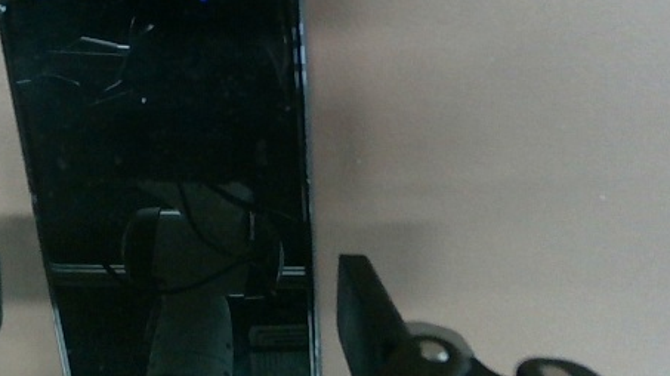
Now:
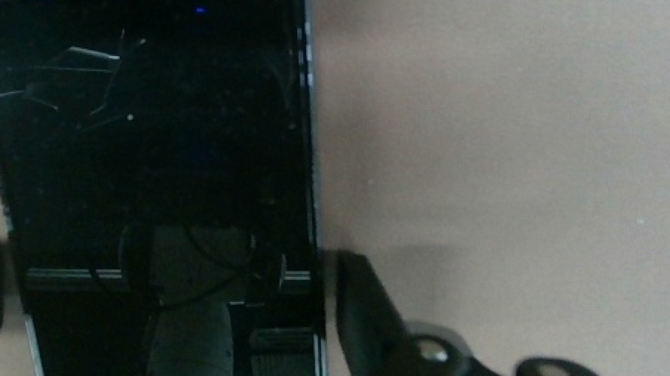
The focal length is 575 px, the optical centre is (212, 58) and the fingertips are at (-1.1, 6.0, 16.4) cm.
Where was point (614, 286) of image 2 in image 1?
[580, 257]
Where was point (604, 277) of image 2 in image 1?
[571, 249]
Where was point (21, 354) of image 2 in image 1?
[47, 327]
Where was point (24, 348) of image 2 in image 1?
[50, 321]
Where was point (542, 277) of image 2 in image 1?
[514, 249]
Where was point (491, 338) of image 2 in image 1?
[469, 305]
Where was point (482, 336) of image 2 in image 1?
[461, 303]
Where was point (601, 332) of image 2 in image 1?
[569, 299]
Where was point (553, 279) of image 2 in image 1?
[525, 251]
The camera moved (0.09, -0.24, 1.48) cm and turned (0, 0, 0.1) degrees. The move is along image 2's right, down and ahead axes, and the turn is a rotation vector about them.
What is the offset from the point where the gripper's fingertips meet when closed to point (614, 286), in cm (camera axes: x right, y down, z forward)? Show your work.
Same point in image 1: (580, 257)
Lens distortion: small
Corrected for the turn = (580, 257) rotated by (0, 0, -0.1) degrees = (580, 256)
Shift in x = 580 - 614 = -34 px
Pixels from centre = 580 - 212 = 368 px
Depth = (focal length * move right - pixels from centre * move ahead) / shift = (575 * 0.09 - 368 * 1.48) / (-34) = (51.75 - 544.64) / (-34) = -492.89 / (-34) = 14.5 cm
Right of the camera: about 10.3 cm
Down from the camera: about 5.8 cm
Offset = (right, down, depth) - fingertips = (10.3, 5.8, 14.5) - (-1.1, 6.0, 16.4) = (11.4, -0.2, -1.9) cm
Between the fingers? no
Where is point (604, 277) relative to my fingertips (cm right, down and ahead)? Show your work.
Same point in image 1: (571, 249)
Lens distortion: small
Corrected for the turn = (571, 249) rotated by (0, 0, -0.1) degrees = (571, 248)
Shift in x = 571 - 604 = -33 px
Pixels from centre = 571 - 212 = 359 px
Depth = (focal length * move right - pixels from centre * move ahead) / shift = (575 * 0.09 - 359 * 1.48) / (-33) = (51.75 - 531.32) / (-33) = -479.57 / (-33) = 14.5 cm
Right of the camera = (x - centre x) * depth / focal length = (604 - 212) * 14.5 / 575 = 9.9 cm
Down from the camera = (y - centre y) * depth / focal length = (277 - 58) * 14.5 / 575 = 5.5 cm
Offset = (right, down, depth) - fingertips = (9.9, 5.5, 14.5) - (-1.1, 6.0, 16.4) = (11.0, -0.5, -1.9) cm
Between the fingers? no
